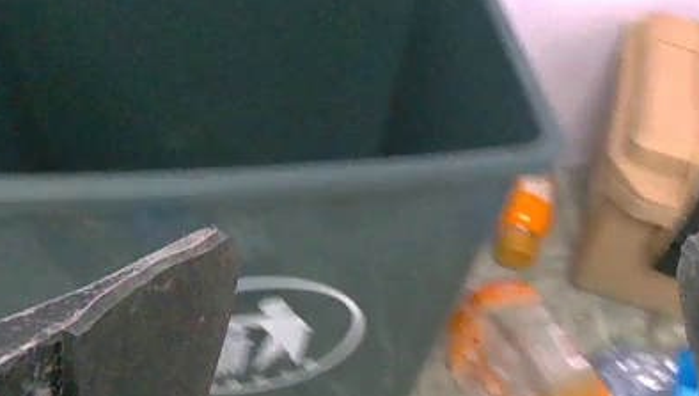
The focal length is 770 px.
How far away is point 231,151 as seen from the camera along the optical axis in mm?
660

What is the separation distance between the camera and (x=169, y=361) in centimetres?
12.7

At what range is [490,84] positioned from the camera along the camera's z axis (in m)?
0.448

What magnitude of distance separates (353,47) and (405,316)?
0.746 ft

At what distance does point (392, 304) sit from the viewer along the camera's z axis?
46.7cm

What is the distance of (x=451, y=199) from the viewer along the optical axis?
1.284 feet

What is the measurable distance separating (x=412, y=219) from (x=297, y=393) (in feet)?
0.652

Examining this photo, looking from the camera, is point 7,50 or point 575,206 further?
point 575,206

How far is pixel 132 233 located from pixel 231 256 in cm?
21.8

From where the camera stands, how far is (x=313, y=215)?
14.88 inches

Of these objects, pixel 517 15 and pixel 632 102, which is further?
pixel 517 15

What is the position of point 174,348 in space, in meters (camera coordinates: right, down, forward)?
(-0.027, 0.024, 0.129)

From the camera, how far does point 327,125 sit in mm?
655

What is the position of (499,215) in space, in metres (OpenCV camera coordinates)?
(0.083, 0.010, 0.418)

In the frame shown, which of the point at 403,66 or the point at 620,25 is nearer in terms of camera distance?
the point at 403,66

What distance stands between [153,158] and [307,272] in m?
0.277

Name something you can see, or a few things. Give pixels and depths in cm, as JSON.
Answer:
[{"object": "tall orange bottle", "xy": [526, 377], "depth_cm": 56.0}, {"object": "dark green bin", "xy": [181, 185], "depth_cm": 33.9}]

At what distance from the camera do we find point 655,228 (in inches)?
24.60
